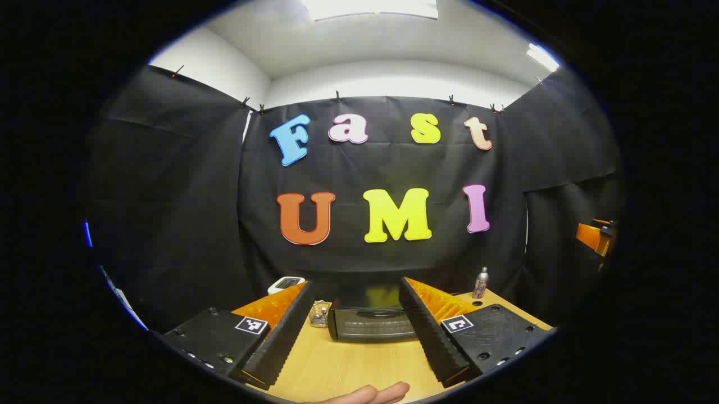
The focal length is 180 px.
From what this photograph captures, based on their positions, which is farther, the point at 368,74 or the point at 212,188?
the point at 368,74

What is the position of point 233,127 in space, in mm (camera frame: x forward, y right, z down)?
(742, -701, -506)

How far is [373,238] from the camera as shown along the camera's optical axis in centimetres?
82.0

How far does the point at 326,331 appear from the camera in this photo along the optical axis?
49.3 cm

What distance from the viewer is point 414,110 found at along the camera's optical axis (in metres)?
0.90

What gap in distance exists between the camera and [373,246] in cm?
81.3

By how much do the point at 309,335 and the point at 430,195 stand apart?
34.23 inches

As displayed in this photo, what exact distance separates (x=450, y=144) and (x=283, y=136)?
3.135 feet

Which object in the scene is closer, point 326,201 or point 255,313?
point 255,313

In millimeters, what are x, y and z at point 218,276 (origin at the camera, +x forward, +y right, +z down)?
(609, -674, 388)

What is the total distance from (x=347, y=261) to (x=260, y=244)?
474mm

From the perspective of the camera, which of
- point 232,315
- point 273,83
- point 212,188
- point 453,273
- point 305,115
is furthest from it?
point 273,83

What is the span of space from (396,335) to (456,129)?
1170mm

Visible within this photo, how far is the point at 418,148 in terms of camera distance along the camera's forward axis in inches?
34.42

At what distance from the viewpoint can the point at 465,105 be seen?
862 millimetres

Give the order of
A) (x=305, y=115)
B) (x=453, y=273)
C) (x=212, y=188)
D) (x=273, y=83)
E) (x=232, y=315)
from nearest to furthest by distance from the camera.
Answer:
(x=232, y=315), (x=212, y=188), (x=453, y=273), (x=305, y=115), (x=273, y=83)

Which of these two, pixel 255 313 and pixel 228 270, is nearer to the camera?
pixel 255 313

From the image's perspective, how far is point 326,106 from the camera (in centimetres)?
91.8

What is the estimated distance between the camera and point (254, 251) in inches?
33.35

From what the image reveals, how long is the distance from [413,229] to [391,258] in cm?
18.7

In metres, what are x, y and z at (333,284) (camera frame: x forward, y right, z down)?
(0.795, -0.114, 0.430)

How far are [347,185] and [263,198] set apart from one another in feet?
1.50

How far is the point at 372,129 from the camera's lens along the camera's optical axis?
0.90m
